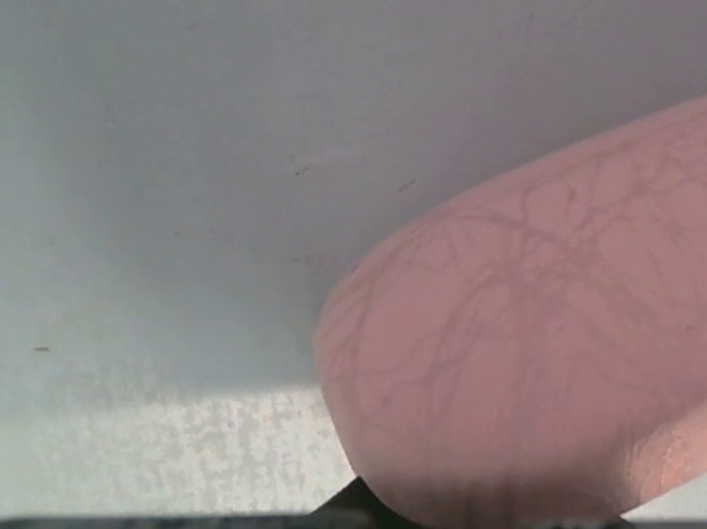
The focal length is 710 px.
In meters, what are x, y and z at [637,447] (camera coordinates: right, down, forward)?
(0.030, 0.020, 0.071)

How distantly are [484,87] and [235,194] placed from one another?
48 millimetres

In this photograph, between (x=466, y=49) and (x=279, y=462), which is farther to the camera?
(x=279, y=462)

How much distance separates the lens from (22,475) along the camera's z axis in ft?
0.455

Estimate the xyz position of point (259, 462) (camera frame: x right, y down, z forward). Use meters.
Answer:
(-0.019, 0.042, 0.151)

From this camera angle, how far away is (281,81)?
12.0cm

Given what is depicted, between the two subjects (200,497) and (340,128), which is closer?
(340,128)

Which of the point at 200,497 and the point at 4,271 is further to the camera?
the point at 200,497

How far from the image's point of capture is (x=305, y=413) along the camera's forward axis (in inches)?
5.83

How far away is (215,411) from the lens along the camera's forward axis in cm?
14.3

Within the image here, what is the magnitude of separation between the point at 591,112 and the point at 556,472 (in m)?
0.085

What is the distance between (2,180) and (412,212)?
0.216 ft

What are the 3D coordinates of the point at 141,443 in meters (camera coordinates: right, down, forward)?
(-0.040, 0.034, 0.142)

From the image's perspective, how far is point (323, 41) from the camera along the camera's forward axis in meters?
0.119

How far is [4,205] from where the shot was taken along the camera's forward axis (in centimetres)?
11.8

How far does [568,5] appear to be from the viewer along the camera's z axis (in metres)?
0.125

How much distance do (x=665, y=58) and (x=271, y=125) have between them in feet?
0.255

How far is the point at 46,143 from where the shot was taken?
0.116m

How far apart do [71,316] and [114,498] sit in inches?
1.62

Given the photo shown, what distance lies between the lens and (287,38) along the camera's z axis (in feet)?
0.385

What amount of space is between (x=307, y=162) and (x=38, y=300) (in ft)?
0.163
